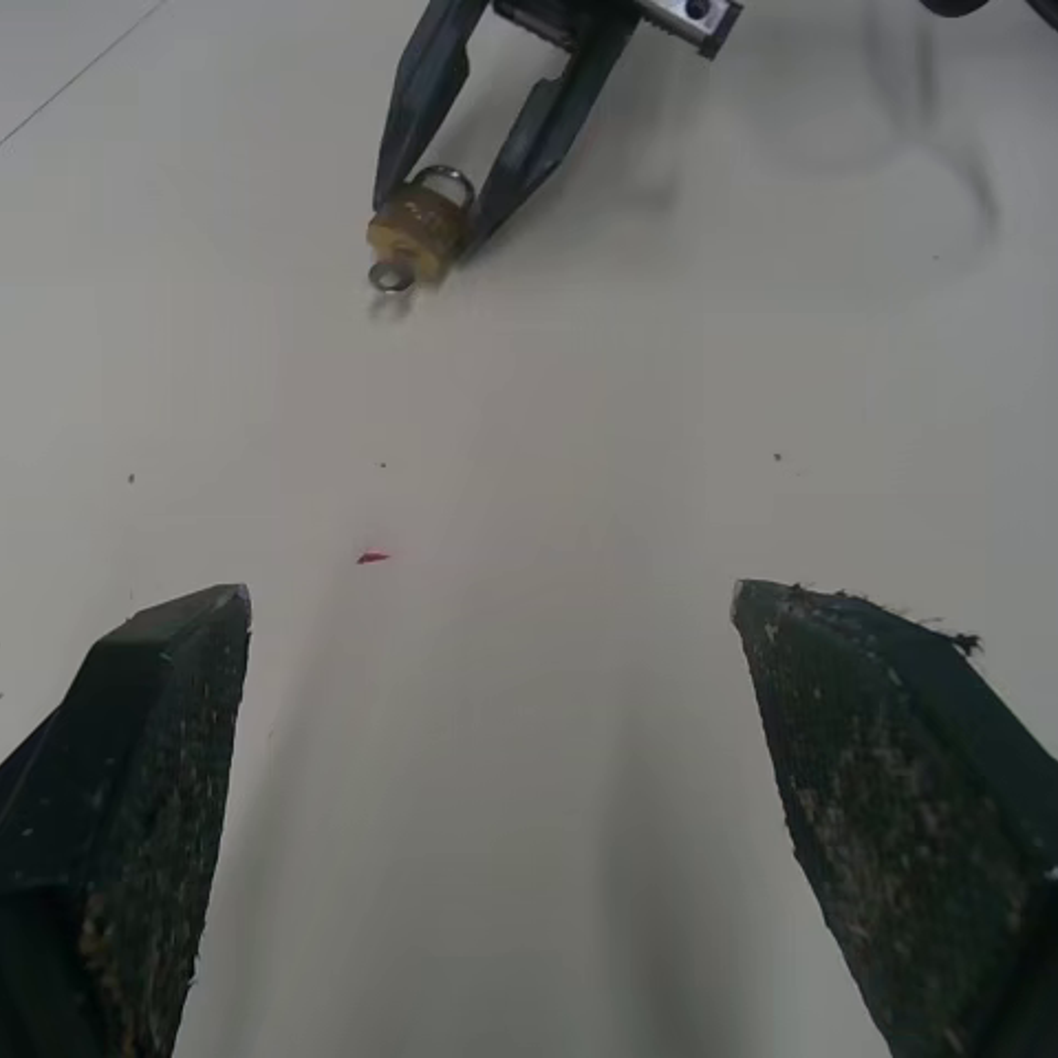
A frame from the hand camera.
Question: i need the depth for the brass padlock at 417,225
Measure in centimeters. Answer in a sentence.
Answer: The brass padlock at 417,225 is at a depth of 23.8 cm.

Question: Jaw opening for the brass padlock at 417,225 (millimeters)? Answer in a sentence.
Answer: For the brass padlock at 417,225, the width is 27 mm.

